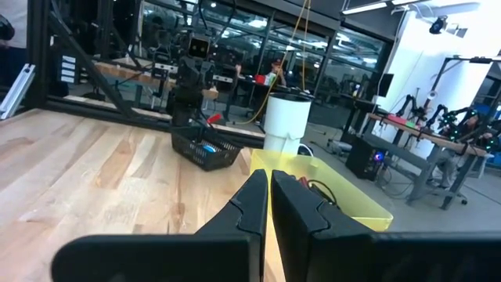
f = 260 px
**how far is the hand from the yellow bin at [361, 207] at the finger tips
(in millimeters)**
437

